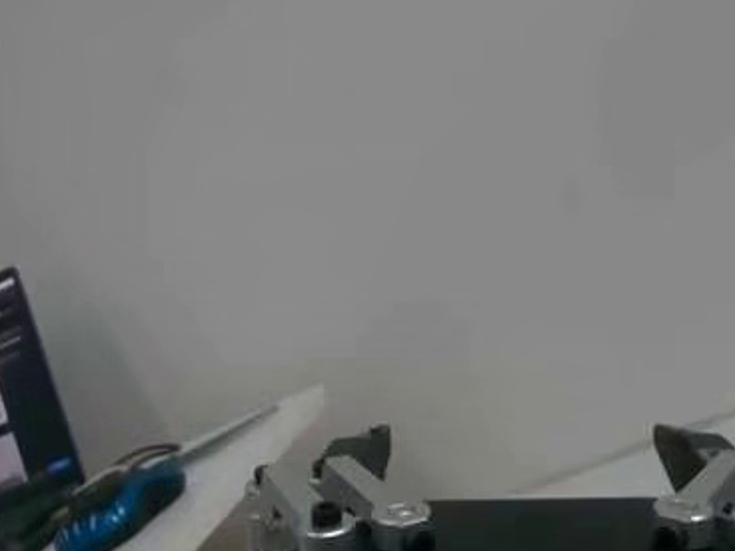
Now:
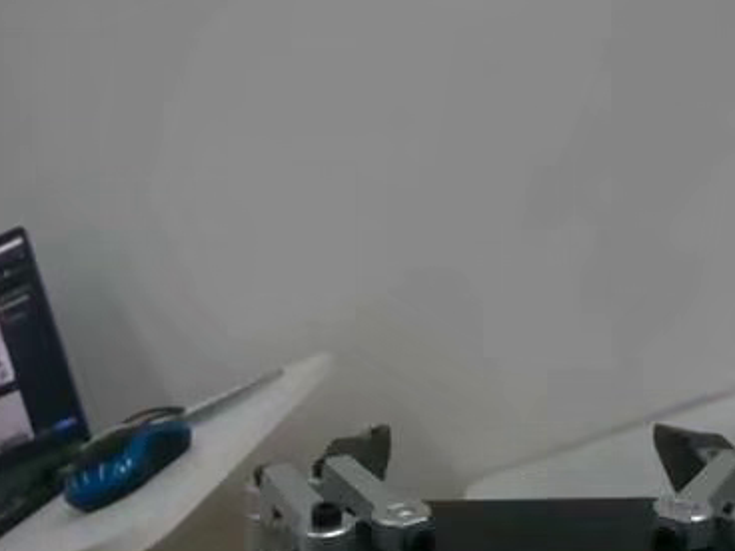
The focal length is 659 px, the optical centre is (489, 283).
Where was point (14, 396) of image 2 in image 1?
[8, 438]
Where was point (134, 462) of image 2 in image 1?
[127, 510]
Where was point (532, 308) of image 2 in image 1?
[528, 335]
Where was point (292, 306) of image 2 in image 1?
[287, 338]
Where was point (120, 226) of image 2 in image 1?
[113, 262]
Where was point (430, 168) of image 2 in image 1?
[422, 198]
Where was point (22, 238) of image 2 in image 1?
[14, 278]
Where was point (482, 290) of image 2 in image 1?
[477, 318]
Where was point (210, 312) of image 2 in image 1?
[205, 346]
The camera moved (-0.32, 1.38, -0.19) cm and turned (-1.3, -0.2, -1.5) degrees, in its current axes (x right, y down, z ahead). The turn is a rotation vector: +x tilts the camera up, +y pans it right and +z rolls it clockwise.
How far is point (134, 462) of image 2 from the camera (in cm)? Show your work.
Same point in image 1: (127, 510)
Lens distortion: small
With the camera's turn undone = (127, 510) rotated by (1.3, 0.2, 1.5) degrees = (127, 484)
Disparity in y = 484 − 462 = 22 px
Pixels from centre = 484 − 283 = 201 px
Depth = (focal length × move down − pixels from centre × move ahead) ÷ disparity = (659 × 1.38 − 201 × (-0.19)) ÷ 22 = (909.42 − (-38.19)) ÷ 22 = 947.61 ÷ 22 = 43.1 cm
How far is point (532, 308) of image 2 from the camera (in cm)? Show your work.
Same point in image 1: (528, 335)
Lens distortion: small
With the camera's turn undone = (528, 335) rotated by (1.3, 0.2, 1.5) degrees = (529, 321)
Disparity in y = 321 − 308 = 13 px
Pixels from centre = 321 − 283 = 38 px
Depth = (focal length × move down − pixels from centre × move ahead) ÷ disparity = (659 × 1.38 − 38 × (-0.19)) ÷ 13 = (909.42 − (-7.22)) ÷ 13 = 916.64 ÷ 13 = 70.5 cm
